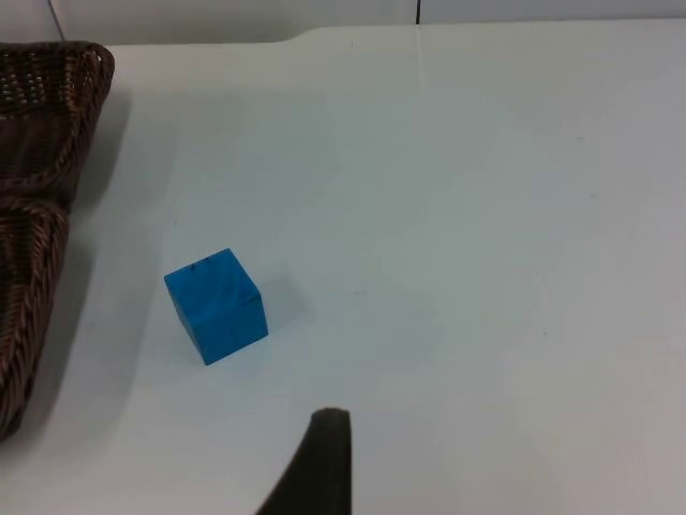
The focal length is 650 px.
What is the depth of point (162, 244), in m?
0.525
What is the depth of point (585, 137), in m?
0.594
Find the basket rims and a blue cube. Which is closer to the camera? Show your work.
Basket rims: at (43, 141), depth ≈ 58.4 cm
Blue cube: at (215, 306), depth ≈ 42.3 cm
Depths: 42.3 < 58.4
Answer: blue cube
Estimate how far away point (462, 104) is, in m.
0.630
